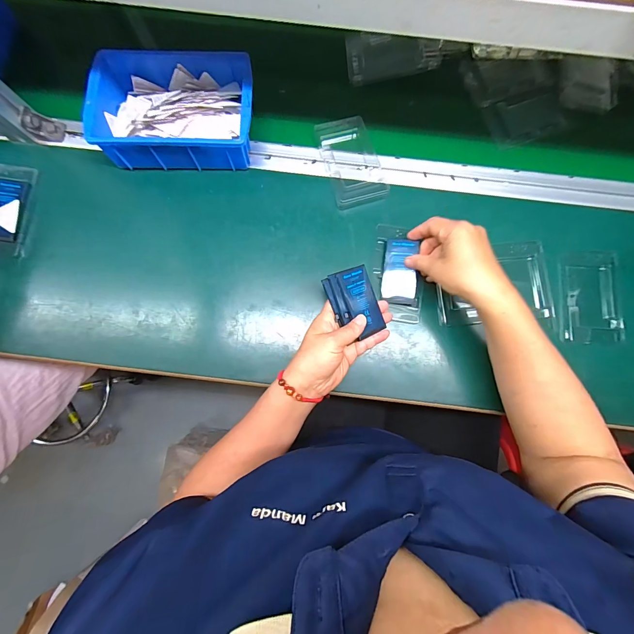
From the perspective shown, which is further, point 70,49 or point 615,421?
point 70,49

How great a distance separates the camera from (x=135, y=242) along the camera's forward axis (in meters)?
0.459

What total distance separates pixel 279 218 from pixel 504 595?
0.430m

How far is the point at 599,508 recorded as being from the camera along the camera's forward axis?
0.274 meters

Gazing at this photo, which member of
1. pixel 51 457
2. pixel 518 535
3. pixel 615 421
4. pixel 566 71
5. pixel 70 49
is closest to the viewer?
pixel 518 535

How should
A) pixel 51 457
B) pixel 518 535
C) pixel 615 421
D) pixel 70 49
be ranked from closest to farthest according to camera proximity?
pixel 518 535 → pixel 615 421 → pixel 70 49 → pixel 51 457

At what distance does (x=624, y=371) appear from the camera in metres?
0.432

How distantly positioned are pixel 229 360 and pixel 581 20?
48.6cm

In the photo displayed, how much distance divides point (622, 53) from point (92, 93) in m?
0.573

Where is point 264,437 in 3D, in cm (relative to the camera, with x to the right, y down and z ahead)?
(-6.0, 13.8, 37.4)

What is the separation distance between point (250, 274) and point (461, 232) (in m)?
0.265

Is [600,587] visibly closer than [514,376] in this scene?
Yes

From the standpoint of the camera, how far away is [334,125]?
0.473 meters

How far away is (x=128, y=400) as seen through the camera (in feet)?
3.849

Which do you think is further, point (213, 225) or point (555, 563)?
point (213, 225)

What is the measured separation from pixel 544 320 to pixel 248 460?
1.392ft

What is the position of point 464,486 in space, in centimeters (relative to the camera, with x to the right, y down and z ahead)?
(12.7, 14.6, 28.3)

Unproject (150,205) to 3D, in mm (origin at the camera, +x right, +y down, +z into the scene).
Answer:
(-233, -156, 460)

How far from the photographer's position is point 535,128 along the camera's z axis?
47.3cm

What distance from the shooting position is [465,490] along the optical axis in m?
0.278

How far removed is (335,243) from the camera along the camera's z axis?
0.453m

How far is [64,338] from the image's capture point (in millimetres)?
432

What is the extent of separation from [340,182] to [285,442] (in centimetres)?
34.6
